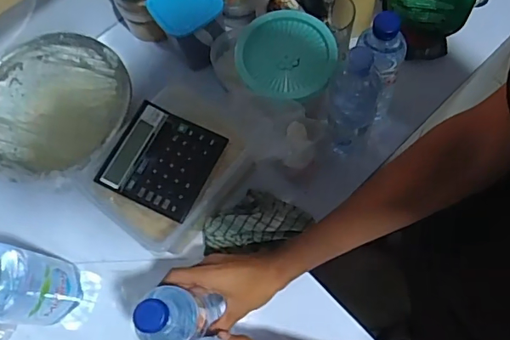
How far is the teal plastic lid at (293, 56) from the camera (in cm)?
64.0
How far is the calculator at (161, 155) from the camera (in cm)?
63.0
